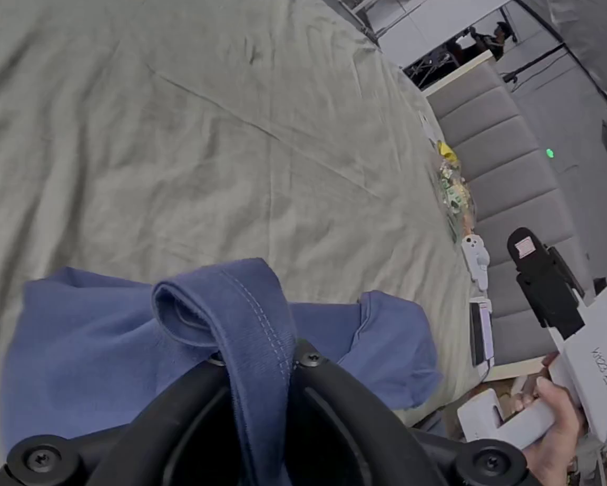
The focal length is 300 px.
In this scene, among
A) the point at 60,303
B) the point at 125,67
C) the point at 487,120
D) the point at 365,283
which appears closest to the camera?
the point at 60,303

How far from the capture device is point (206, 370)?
3.45 inches

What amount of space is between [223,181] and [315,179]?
0.473 ft

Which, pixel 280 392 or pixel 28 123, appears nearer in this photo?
pixel 280 392

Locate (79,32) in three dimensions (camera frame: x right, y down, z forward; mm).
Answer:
(-220, -207, 189)

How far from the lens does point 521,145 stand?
842 mm

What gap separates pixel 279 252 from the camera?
0.991 ft

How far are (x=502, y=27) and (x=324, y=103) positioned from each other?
4533 mm

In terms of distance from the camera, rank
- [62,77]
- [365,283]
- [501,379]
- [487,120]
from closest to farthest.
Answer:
[62,77], [365,283], [501,379], [487,120]

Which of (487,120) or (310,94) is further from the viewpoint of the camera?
(487,120)

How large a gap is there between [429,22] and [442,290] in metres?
3.074

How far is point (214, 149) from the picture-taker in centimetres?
27.9

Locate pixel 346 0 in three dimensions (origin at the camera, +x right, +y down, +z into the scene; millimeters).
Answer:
(698, -3243, 3167)

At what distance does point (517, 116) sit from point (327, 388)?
1.209 metres

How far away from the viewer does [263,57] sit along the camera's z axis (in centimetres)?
39.5

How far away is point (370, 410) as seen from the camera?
0.226 ft

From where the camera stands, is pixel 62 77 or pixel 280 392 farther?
pixel 62 77

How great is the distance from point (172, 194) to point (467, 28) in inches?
117.20

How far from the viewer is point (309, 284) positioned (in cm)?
32.0

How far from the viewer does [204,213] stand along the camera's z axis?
0.252 m

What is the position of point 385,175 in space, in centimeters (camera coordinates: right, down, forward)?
(16.0, -12.7, 55.6)

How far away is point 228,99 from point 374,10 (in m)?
4.239

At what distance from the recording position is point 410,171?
0.669m
